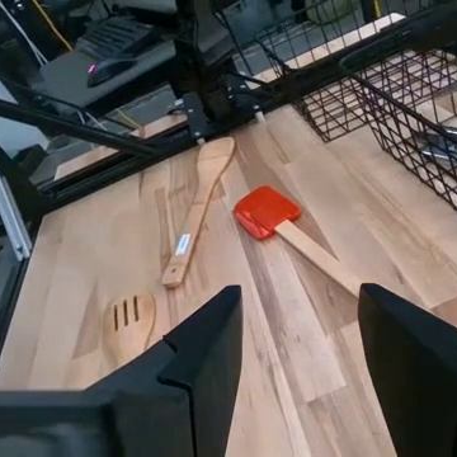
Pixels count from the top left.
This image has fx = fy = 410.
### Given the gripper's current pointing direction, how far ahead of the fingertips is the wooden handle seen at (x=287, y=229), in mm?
About 338 mm.

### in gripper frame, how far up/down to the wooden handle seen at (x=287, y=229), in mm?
108 mm down.

